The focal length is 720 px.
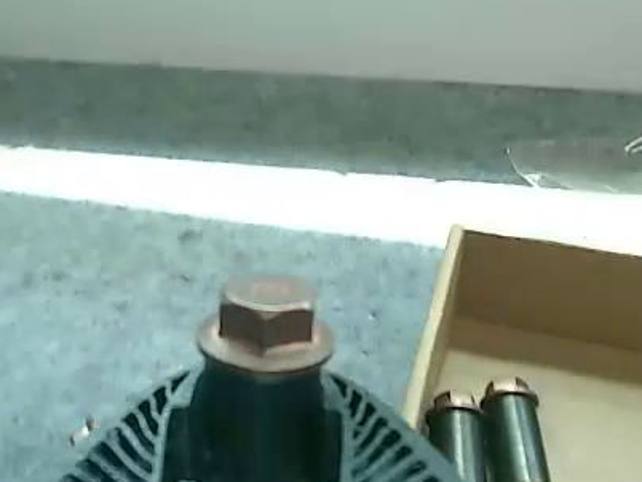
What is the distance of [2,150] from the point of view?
418mm

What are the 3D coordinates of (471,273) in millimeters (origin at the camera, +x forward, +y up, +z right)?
(293, -13, 61)

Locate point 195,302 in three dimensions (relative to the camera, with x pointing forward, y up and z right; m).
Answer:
(0.320, -0.028, -0.056)

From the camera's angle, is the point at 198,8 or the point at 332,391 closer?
the point at 332,391

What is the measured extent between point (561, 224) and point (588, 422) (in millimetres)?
119

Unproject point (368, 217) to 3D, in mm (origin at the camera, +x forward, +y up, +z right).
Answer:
(366, 12, 24)

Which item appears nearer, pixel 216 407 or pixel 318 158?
pixel 216 407

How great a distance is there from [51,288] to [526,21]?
315 mm

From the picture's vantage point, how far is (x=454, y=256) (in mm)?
264

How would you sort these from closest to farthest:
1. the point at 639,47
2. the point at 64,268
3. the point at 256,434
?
the point at 256,434, the point at 64,268, the point at 639,47

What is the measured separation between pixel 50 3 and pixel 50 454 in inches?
13.31

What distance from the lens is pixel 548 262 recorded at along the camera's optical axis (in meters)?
0.28

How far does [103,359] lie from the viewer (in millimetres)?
294

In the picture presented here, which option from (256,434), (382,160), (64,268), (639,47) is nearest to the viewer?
(256,434)

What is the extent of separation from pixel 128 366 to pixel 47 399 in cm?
3.3

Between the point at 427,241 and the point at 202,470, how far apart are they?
246 millimetres

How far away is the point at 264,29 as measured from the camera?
1.550ft

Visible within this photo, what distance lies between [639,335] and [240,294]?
22.4 centimetres

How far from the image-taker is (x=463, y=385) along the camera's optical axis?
0.927 feet

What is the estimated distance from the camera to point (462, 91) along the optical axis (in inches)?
18.34

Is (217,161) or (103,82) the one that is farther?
(103,82)

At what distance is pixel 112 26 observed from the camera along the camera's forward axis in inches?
19.24

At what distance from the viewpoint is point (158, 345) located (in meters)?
0.30
